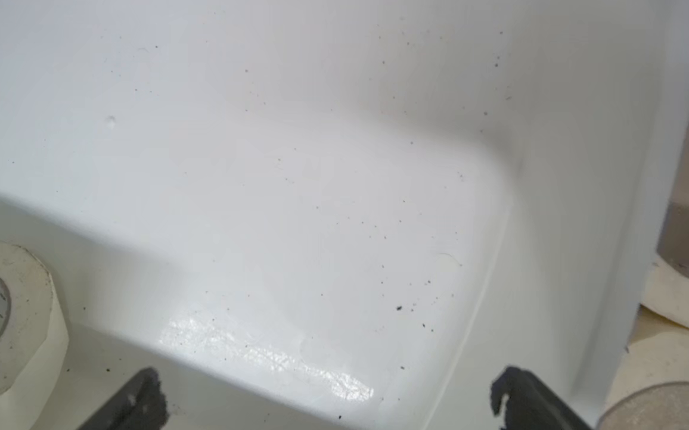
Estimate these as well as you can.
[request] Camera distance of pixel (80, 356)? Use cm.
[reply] 24.5 cm
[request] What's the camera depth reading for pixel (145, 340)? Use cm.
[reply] 23.8 cm
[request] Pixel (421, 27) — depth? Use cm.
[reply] 19.7 cm
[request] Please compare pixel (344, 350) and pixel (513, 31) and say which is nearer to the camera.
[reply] pixel (513, 31)
